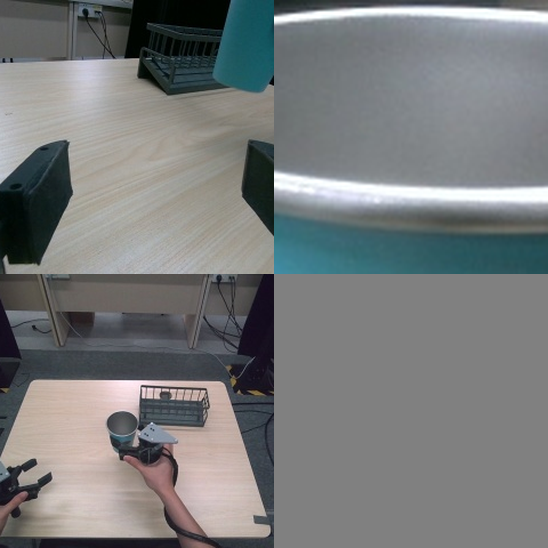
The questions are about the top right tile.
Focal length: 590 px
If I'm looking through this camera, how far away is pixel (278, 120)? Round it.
That's 12 cm.
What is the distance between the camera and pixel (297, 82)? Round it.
Pixel (297, 82) sits about 12 cm away.
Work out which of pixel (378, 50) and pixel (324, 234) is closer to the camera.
Closer: pixel (324, 234)
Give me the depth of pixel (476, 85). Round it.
About 14 cm from the camera.
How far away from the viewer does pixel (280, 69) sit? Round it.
Estimated at 12 cm.
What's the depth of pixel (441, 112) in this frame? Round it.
Depth: 14 cm.
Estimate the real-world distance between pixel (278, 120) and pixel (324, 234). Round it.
About 8 cm, straight-line.
